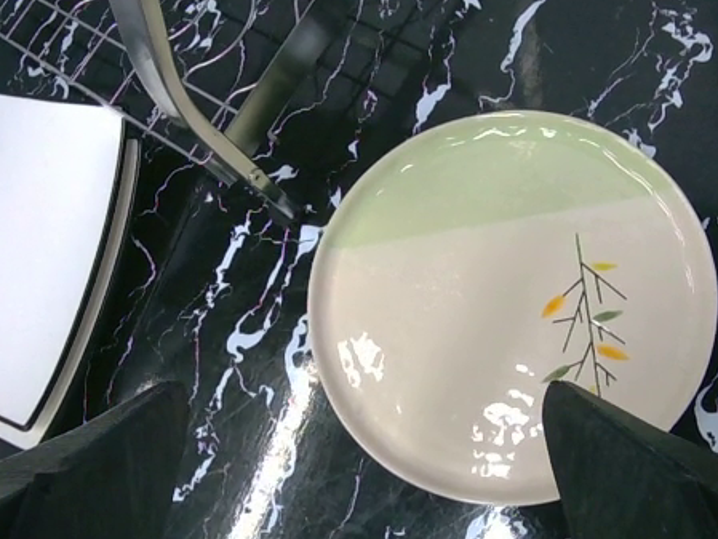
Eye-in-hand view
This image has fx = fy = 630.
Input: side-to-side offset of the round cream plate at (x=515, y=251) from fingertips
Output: Right by 8.0 centimeters.
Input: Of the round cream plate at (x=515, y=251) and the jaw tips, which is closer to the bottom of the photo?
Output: The jaw tips.
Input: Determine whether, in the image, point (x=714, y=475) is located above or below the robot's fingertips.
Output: Below.
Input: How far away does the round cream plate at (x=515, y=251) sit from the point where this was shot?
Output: 33.7 centimeters.
